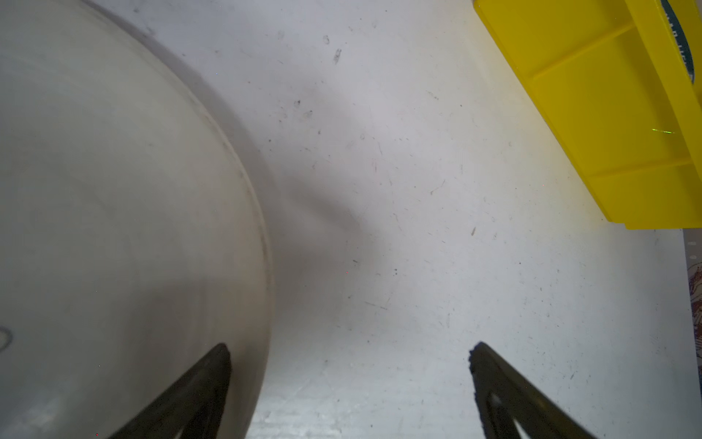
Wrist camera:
- Give the depth of the point at (578, 42) relative to the camera.
- approximately 219 millimetres
- Point to the plain cream plate, then give the depth in mm.
- (114, 209), 95 millimetres
